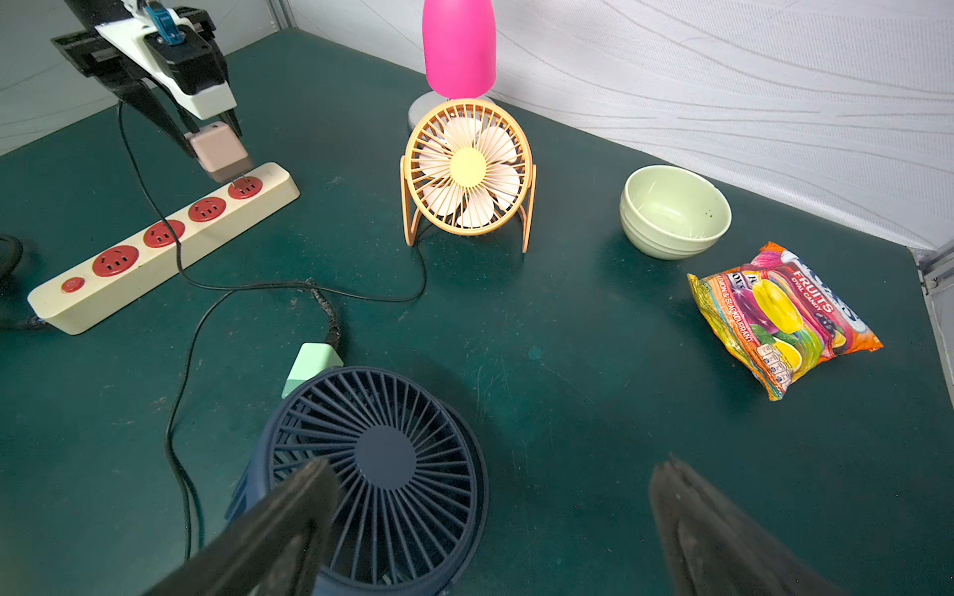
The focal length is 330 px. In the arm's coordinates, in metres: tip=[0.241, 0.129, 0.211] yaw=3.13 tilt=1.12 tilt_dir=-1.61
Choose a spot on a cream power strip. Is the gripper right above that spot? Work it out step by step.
Cream power strip: at (91, 290)
Going straight down, the gripper lands at: (476, 525)
Offset right in the picture ≈ -0.371 m
Offset up in the picture ≈ 0.173 m
Picture right, in the arm's axes = (cos(yaw), sin(yaw)) = (cos(3.13), sin(3.13)) = (-1.000, 0.012)
Picture up, in the arm's axes = (-sin(yaw), cos(yaw)) = (-0.012, -1.000)
Move = offset right × picture right + offset up × picture up = -0.371 × (-1.000, 0.012) + 0.173 × (-0.012, -1.000) = (0.369, -0.177) m
New position = tip + move = (0.241, 0.129) + (0.369, -0.177) = (0.610, -0.048) m
Length of the move = √(0.369² + (-0.177)²) = 0.409 m
Lined up (within 0.02 m)? 0.409 ≥ 0.02, so no
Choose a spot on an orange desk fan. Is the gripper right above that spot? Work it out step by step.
Orange desk fan: at (468, 170)
Going straight down, the gripper lands at: (476, 525)
Offset right in the picture ≈ -0.016 m
Offset up in the picture ≈ 0.292 m
Picture right, in the arm's axes = (cos(yaw), sin(yaw)) = (cos(3.13), sin(3.13)) = (-1.000, 0.012)
Picture up, in the arm's axes = (-sin(yaw), cos(yaw)) = (-0.012, -1.000)
Move = offset right × picture right + offset up × picture up = -0.016 × (-1.000, 0.012) + 0.292 × (-0.012, -1.000) = (0.012, -0.292) m
New position = tip + move = (0.241, 0.129) + (0.012, -0.292) = (0.253, -0.163) m
Length of the move = √(0.012² + (-0.292)²) = 0.292 m
Lined up (within 0.02 m)? 0.292 ≥ 0.02, so no
